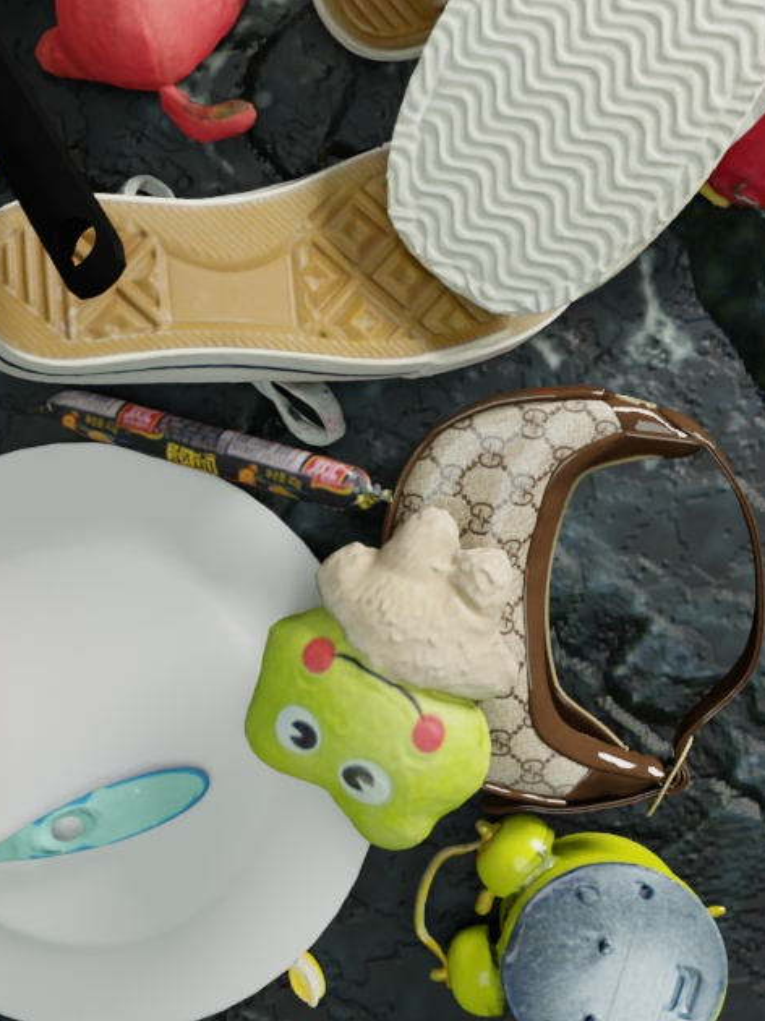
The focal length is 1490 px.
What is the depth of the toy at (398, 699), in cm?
52.5
